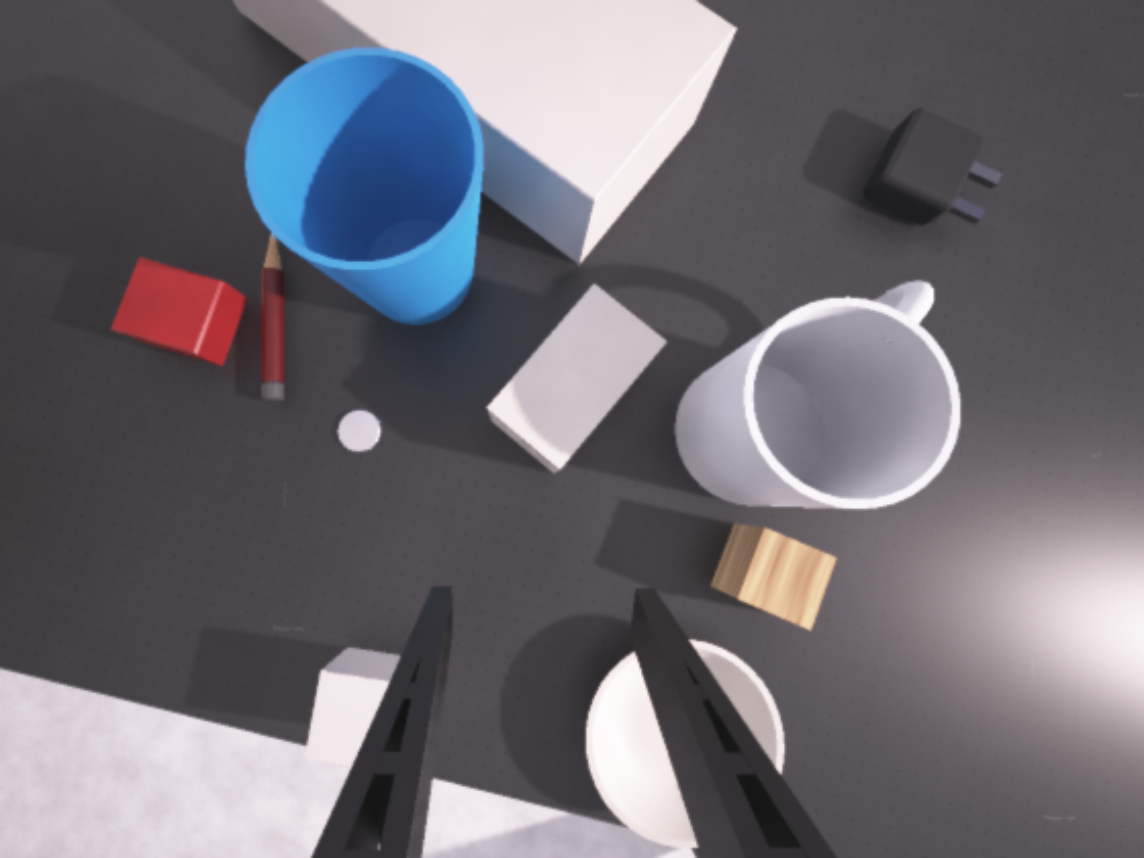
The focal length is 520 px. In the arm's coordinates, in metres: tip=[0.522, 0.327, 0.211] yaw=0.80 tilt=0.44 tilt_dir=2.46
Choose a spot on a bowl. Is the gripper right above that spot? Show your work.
Bowl: at (640, 748)
Where the gripper would land: (531, 549)
Offset right in the picture: about 0.052 m
Offset up in the picture: about -0.092 m
Picture right, in the arm's axes = (cos(yaw), sin(yaw)) = (cos(0.80), sin(0.80)) = (0.697, 0.717)
Picture up, in the arm's axes = (-sin(yaw), cos(yaw)) = (-0.717, 0.697)
Move = offset right * picture right + offset up * picture up = 0.052 * (0.697, 0.717) + (-0.092) * (-0.717, 0.697) = (0.102, -0.027) m
New position = tip + move = (0.522, 0.327) + (0.102, -0.027) = (0.624, 0.300) m
Distance to move = sqrt(0.102^2 + (-0.027)^2) = 0.106 m
Lined up (within 0.02 m)? 0.106 >= 0.02, so no
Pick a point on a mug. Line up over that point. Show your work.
Mug: at (826, 407)
Where the gripper would land: (531, 549)
Offset right in the picture: about 0.144 m
Offset up in the picture: about 0.071 m
Picture right, in the arm's axes = (cos(yaw), sin(yaw)) = (cos(0.80), sin(0.80)) = (0.697, 0.717)
Picture up, in the arm's axes = (-sin(yaw), cos(yaw)) = (-0.717, 0.697)
Move = offset right * picture right + offset up * picture up = 0.144 * (0.697, 0.717) + 0.071 * (-0.717, 0.697) = (0.049, 0.153) m
New position = tip + move = (0.522, 0.327) + (0.049, 0.153) = (0.571, 0.480) m
Distance to move = sqrt(0.049^2 + 0.153^2) = 0.161 m
Lined up before the move (within 0.02 m)? 0.161 >= 0.02, so no
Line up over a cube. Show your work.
Cube: at (348, 703)
Where the gripper would land: (531, 549)
Offset right in the picture: about -0.078 m
Offset up in the picture: about -0.062 m
Picture right, in the arm's axes = (cos(yaw), sin(yaw)) = (cos(0.80), sin(0.80)) = (0.697, 0.717)
Picture up, in the arm's axes = (-sin(yaw), cos(yaw)) = (-0.717, 0.697)
Move = offset right * picture right + offset up * picture up = -0.078 * (0.697, 0.717) + (-0.062) * (-0.717, 0.697) = (-0.010, -0.099) m
New position = tip + move = (0.522, 0.327) + (-0.010, -0.099) = (0.512, 0.228) m
Distance to move = sqrt((-0.010)^2 + (-0.099)^2) = 0.100 m
Lined up before the move (within 0.02 m)? 0.100 >= 0.02, so no
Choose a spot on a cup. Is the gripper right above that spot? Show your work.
Cup: at (372, 178)
Where the gripper would land: (531, 549)
Offset right in the picture: about -0.077 m
Offset up in the picture: about 0.174 m
Picture right, in the arm's axes = (cos(yaw), sin(yaw)) = (cos(0.80), sin(0.80)) = (0.697, 0.717)
Picture up, in the arm's axes = (-sin(yaw), cos(yaw)) = (-0.717, 0.697)
Move = offset right * picture right + offset up * picture up = -0.077 * (0.697, 0.717) + 0.174 * (-0.717, 0.697) = (-0.178, 0.066) m
New position = tip + move = (0.522, 0.327) + (-0.178, 0.066) = (0.344, 0.393) m
Distance to move = sqrt((-0.178)^2 + 0.066^2) = 0.190 m
Lined up (within 0.02 m)? 0.190 >= 0.02, so no
